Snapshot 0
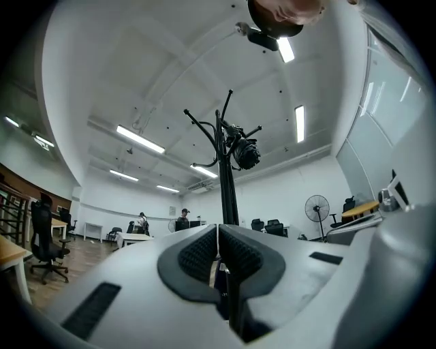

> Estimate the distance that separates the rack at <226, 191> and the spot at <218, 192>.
Around 5.12 meters
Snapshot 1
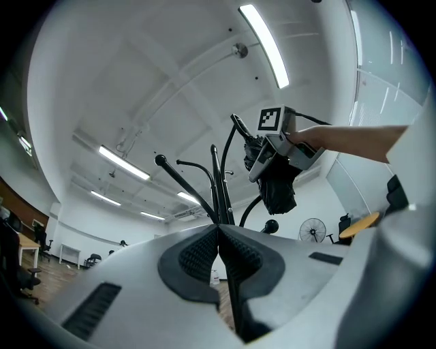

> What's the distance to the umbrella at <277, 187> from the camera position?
Around 0.21 meters
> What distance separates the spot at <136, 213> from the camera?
Around 4.66 meters
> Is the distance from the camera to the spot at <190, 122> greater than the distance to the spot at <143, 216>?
No
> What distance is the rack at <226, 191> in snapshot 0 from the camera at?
Around 0.34 meters
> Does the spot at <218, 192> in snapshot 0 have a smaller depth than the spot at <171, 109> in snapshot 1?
No
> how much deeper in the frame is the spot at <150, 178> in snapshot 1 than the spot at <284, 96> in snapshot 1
Around 1.50 meters
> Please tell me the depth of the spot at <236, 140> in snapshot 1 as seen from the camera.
Around 2.90 meters
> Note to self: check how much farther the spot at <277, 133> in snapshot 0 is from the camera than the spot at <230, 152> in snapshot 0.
Around 2.97 meters
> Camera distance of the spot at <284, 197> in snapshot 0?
Around 3.39 meters
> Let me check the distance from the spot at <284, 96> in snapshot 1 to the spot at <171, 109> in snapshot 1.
Around 2.77 meters
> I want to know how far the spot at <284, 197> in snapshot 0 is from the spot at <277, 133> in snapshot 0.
Around 2.43 meters
